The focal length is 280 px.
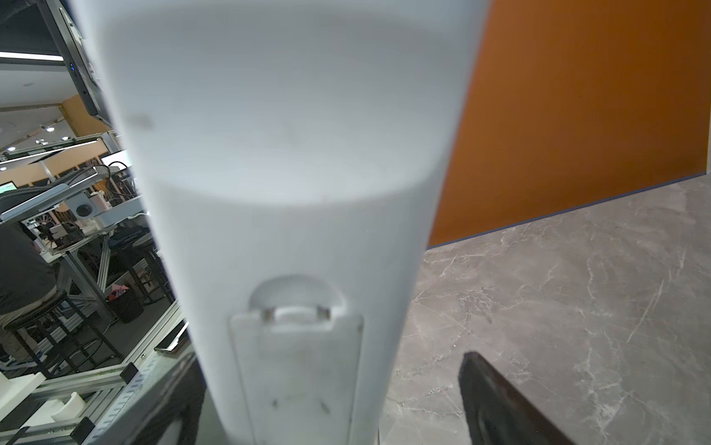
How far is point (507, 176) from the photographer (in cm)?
61.5

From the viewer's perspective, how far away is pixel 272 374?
0.059 meters

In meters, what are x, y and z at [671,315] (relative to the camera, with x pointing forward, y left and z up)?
(0.363, -0.364, -0.099)

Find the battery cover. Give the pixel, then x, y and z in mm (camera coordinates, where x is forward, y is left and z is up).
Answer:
(296, 379), at (60, 13, -30)

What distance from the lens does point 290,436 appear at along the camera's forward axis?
0.073 meters

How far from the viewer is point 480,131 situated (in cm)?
57.9

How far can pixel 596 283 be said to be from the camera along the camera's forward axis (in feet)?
1.413

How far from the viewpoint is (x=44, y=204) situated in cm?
40.7

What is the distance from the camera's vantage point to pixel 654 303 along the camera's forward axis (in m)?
0.381

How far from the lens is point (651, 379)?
0.317 m

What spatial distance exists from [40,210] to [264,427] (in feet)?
1.898

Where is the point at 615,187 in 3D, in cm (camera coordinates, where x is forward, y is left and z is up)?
(62.3, -53.5, 7.0)

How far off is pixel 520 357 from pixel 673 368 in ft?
0.430

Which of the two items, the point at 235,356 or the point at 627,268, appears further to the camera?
the point at 627,268

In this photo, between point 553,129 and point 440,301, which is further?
point 553,129

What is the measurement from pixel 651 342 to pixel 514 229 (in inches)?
10.69

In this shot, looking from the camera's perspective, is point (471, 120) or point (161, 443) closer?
point (161, 443)

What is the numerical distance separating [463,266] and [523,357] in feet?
0.622
